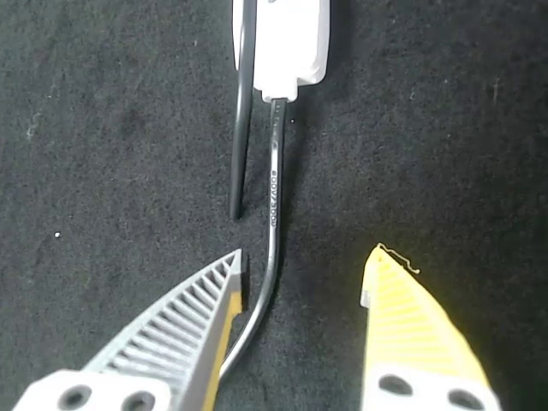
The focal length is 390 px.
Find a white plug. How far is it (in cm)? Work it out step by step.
Location: (292, 40)
Edges: (256, 49), (327, 52)
Size in the image = sqrt((327 - 256)**2 + (52 - 49)**2) = 71 px
True size ~ 2.4 cm
Depth = focal length * true size / size in the image = 390 * 2.4 / 71 = 13.2 cm
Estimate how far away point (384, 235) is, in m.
0.129
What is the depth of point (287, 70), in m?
0.127
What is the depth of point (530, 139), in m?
0.117
